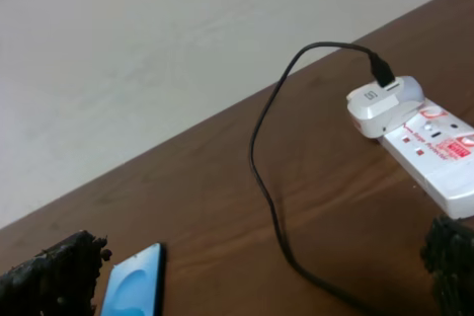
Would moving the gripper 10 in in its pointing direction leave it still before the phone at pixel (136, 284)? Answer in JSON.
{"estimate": false}
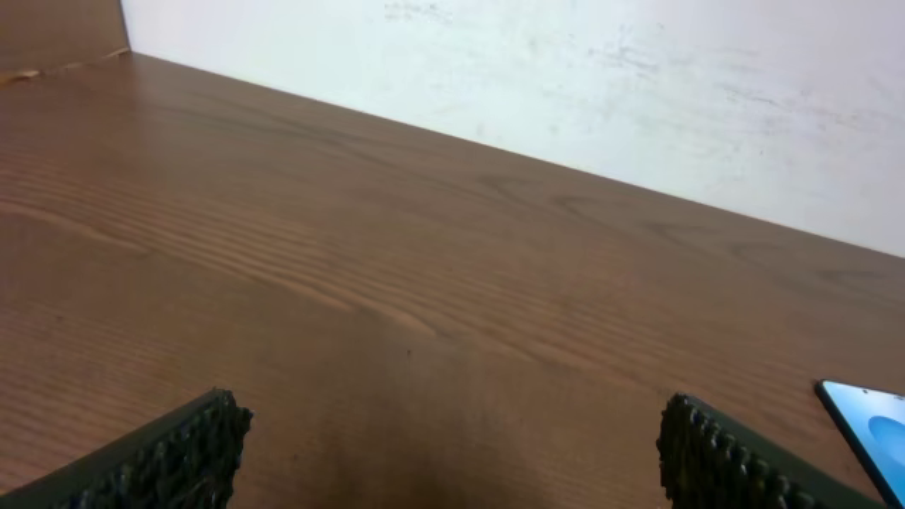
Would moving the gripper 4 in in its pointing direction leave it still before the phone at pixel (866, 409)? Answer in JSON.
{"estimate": true}
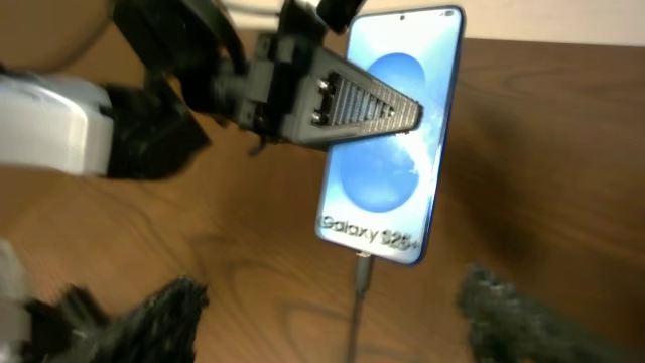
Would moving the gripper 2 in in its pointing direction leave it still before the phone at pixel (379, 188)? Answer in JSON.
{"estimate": true}
